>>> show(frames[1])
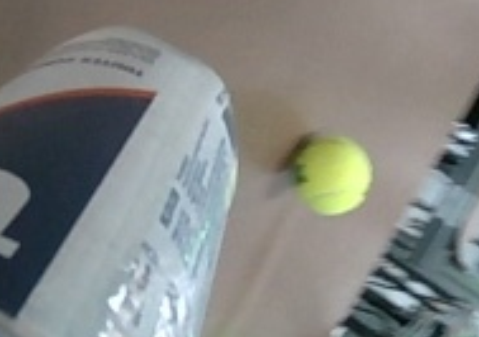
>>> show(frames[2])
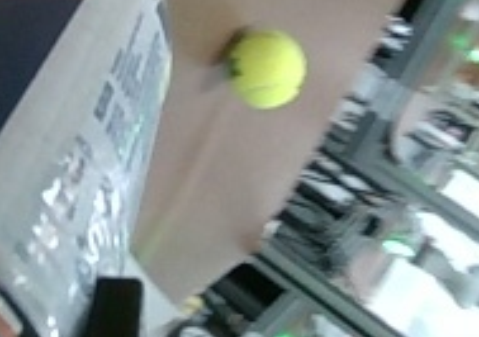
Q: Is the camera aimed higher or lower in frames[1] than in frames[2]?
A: higher
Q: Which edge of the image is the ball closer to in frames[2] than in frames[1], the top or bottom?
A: top
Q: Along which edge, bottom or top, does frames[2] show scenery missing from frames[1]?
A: bottom
